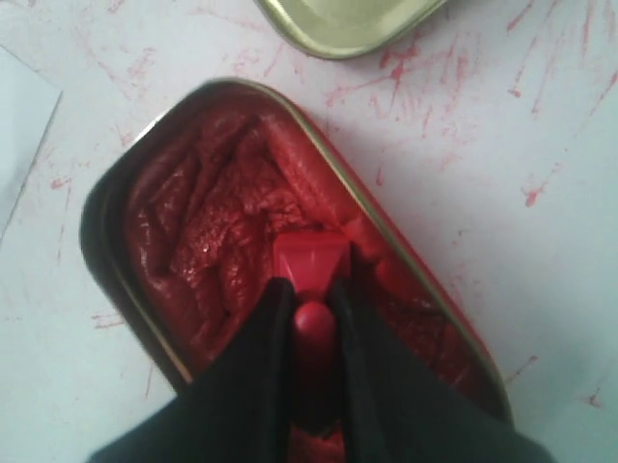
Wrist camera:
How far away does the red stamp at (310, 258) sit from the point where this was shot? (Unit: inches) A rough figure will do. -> 4 inches
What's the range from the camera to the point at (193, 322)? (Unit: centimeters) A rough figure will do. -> 14 centimeters
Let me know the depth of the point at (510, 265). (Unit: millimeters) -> 139 millimeters
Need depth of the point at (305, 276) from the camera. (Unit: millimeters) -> 108 millimeters
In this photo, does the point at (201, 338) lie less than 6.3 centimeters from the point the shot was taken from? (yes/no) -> No
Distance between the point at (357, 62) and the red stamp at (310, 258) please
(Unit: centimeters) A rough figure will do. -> 7 centimeters
